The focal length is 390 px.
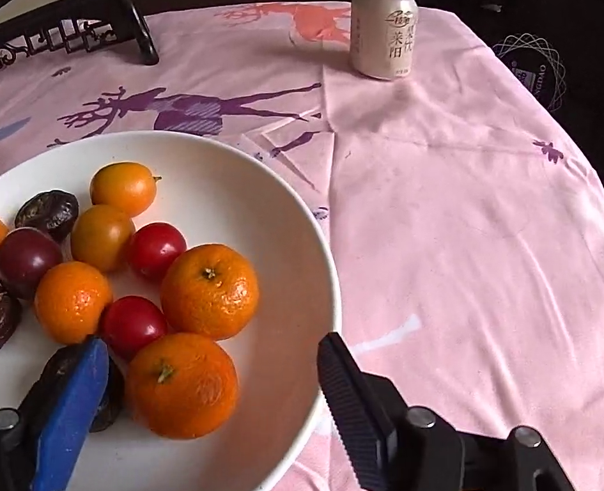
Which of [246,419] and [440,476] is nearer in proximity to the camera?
[440,476]

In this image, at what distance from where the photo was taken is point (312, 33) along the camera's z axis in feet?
1.402

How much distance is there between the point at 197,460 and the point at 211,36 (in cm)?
45.5

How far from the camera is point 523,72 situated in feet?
3.101

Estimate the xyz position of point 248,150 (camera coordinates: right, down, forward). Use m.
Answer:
(-0.036, -0.066, 0.268)

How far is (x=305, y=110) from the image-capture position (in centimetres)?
30.9

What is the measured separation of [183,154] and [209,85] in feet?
0.467

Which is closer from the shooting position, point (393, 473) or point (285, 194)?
point (393, 473)

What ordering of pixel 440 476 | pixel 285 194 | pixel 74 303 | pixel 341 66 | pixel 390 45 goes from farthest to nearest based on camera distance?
pixel 341 66 > pixel 390 45 > pixel 285 194 > pixel 74 303 > pixel 440 476

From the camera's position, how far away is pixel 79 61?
40.3 cm

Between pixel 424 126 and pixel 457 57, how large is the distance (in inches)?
7.14

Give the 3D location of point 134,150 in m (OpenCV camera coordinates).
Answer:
(-0.108, -0.063, 0.237)

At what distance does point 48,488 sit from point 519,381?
202 millimetres

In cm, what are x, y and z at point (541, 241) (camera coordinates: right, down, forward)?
(16.1, -0.2, 22.6)

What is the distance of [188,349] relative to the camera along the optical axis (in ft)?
0.465

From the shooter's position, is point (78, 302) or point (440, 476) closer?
point (440, 476)

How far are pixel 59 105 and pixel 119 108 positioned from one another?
84mm

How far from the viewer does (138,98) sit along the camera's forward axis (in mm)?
328

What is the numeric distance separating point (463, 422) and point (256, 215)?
6.01 inches

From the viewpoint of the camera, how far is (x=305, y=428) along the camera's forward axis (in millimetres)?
132

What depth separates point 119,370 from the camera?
15.5 cm

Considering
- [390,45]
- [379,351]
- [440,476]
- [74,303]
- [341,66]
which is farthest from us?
[341,66]

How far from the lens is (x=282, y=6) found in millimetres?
500
